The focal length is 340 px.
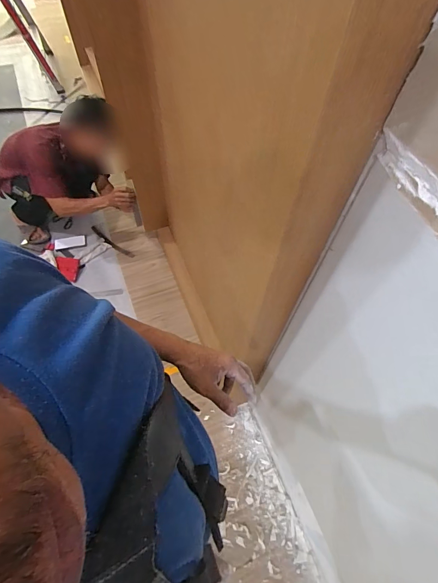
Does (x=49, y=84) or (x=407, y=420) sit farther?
(x=49, y=84)

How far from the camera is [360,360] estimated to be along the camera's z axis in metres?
0.528

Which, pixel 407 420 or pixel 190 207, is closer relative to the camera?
pixel 407 420

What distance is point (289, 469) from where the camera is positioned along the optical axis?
115.5 cm

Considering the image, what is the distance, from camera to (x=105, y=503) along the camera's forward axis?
8.55 inches

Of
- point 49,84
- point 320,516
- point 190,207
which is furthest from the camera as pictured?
point 49,84

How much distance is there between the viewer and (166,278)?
1698mm

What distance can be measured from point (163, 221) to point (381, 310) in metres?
1.331

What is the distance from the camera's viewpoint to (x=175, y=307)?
1.652 metres

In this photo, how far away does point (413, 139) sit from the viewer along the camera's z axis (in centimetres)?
31.6

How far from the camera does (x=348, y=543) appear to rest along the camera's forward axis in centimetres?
90.9

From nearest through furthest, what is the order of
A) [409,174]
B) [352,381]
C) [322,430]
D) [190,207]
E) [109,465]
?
1. [109,465]
2. [409,174]
3. [352,381]
4. [322,430]
5. [190,207]

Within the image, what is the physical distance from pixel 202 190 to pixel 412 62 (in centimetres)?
118.7

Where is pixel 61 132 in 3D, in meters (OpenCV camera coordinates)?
(-0.681, -0.688, 1.475)

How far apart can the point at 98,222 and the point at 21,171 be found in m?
0.412

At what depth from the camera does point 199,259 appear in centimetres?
153.3

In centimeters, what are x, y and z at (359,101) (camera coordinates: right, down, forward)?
(12.8, -17.3, 31.2)

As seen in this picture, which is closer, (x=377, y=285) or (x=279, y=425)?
(x=377, y=285)

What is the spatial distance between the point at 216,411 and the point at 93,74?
83.99 inches

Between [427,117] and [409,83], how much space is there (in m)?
0.035

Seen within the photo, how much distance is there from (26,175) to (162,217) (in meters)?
0.613

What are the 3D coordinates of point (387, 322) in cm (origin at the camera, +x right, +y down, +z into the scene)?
(21.8, 4.1, 44.7)

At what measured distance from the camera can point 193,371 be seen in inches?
20.55
